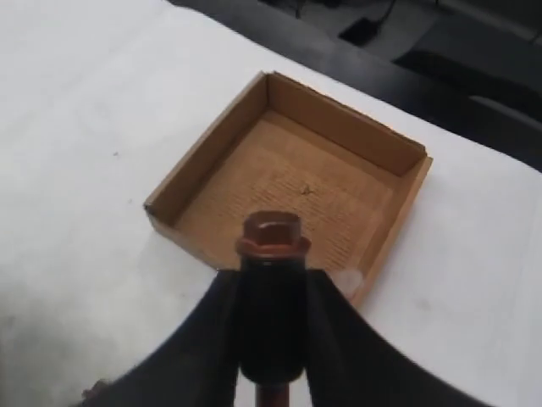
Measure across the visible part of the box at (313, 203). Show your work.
Physical size ≈ 15.4 cm
Edges: (194, 144), (393, 242)
Apparent size = √((393 − 194)² + (242 − 144)²) = 222 px
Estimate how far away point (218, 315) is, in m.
0.090
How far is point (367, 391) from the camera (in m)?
0.064
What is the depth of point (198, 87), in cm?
38.2
